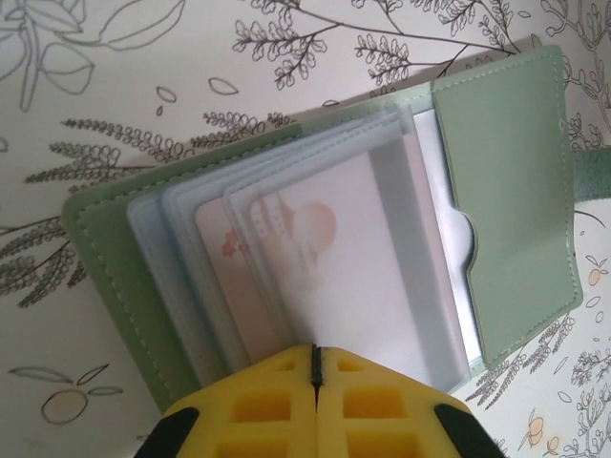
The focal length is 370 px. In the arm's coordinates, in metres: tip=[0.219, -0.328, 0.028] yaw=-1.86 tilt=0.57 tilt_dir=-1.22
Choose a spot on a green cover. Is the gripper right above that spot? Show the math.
Green cover: pixel (501, 109)
Spot straight below the gripper: (292, 344)
Gap right in the picture: about 0.080 m
Gap up in the picture: about 0.071 m
Picture right, in the arm's axes = (cos(yaw), sin(yaw)) = (cos(-1.86), sin(-1.86)) = (-0.285, -0.958)
Picture up, in the arm's axes = (-sin(yaw), cos(yaw)) = (0.958, -0.285)
Move = gap right * picture right + gap up * picture up = 0.080 * (-0.285, -0.958) + 0.071 * (0.958, -0.285) = (0.045, -0.097) m
New position = tip + move = (0.219, -0.328) + (0.045, -0.097) = (0.264, -0.425) m
Distance to move = sqrt(0.045^2 + (-0.097)^2) = 0.107 m
Lined up (within 0.02 m)? 0.107 >= 0.02, so no
